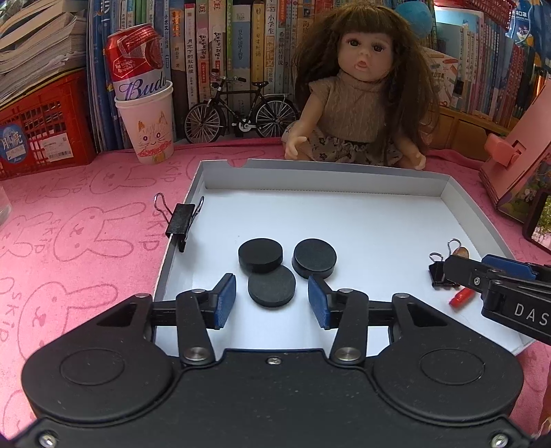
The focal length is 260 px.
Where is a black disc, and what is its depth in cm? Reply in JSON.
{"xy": [272, 289], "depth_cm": 17.3}
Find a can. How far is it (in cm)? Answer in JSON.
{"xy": [133, 50], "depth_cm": 21.1}
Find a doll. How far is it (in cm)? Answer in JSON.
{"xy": [366, 97], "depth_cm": 27.7}
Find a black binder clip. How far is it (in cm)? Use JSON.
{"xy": [184, 213], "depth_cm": 18.6}
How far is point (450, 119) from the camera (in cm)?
37.2
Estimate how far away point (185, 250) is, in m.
0.195
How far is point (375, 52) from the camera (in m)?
0.231
